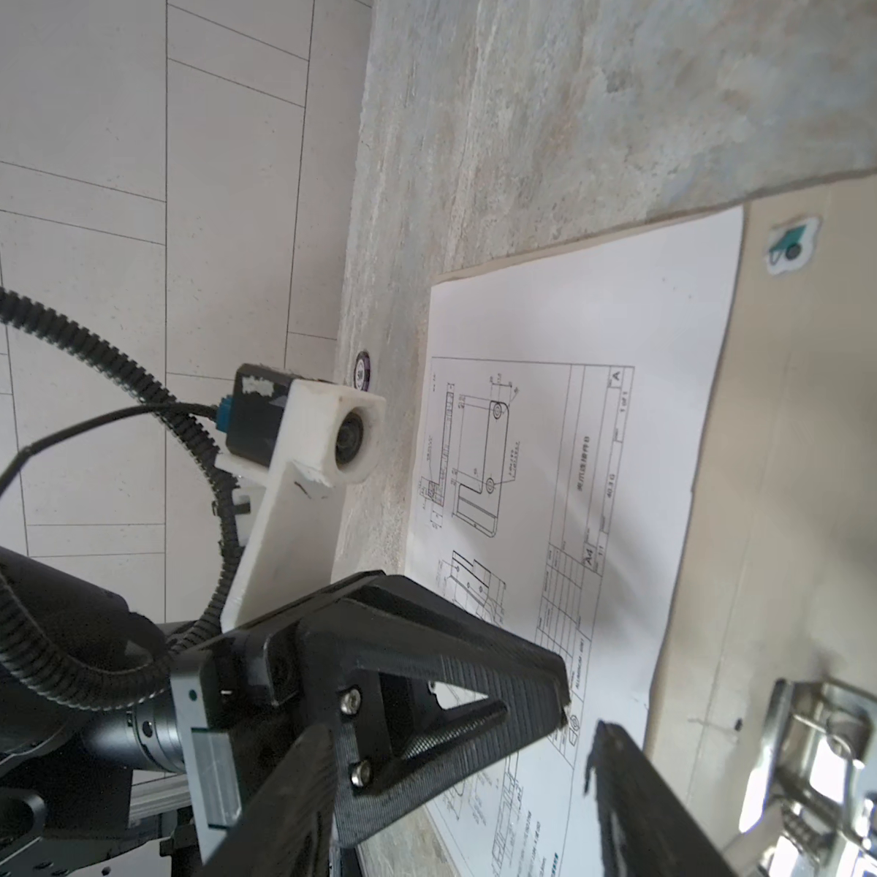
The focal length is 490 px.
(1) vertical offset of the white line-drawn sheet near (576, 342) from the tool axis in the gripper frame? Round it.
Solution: It's 4 centimeters up in the gripper's frame.
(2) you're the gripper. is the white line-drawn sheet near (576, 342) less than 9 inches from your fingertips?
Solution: Yes.
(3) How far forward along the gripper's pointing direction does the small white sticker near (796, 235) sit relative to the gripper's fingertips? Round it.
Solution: Around 8 centimeters to go.
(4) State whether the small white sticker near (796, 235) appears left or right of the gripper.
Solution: Hmm, right.
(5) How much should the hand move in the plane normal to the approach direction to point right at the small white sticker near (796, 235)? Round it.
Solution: The gripper should go 9 centimeters right and 8 centimeters up.
